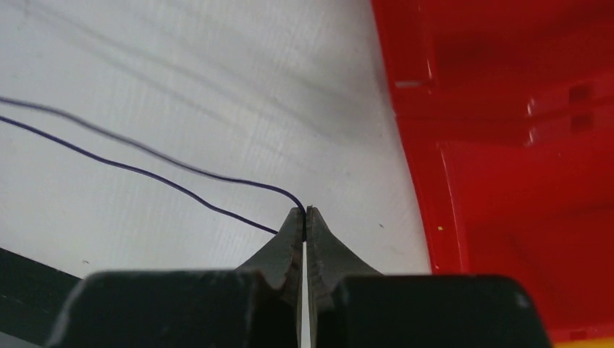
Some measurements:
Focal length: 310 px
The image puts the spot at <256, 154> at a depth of 21.8 centimeters.
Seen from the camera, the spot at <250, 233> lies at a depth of 25.0 centimeters.
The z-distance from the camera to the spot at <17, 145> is 23.5 centimeters.
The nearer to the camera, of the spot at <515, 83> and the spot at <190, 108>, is the spot at <515, 83>.
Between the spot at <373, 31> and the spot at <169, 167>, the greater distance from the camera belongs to the spot at <169, 167>.
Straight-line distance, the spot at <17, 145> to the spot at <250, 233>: 18.9 centimeters.
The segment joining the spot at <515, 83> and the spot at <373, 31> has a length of 8.5 centimeters.
